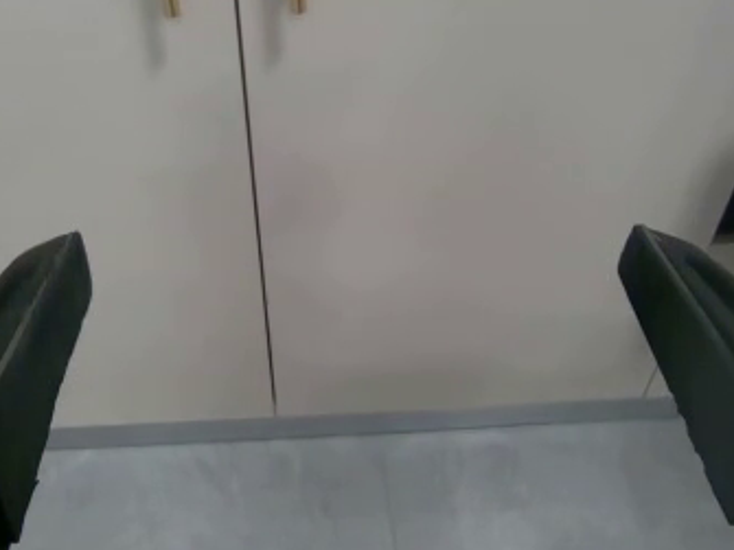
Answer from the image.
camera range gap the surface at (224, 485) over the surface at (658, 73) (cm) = 27.4
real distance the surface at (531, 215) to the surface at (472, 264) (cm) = 6.8
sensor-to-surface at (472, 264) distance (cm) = 65.2
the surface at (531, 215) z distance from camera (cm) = 62.3
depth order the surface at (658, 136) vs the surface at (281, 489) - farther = surface at (281, 489)
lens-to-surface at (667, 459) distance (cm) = 87.5
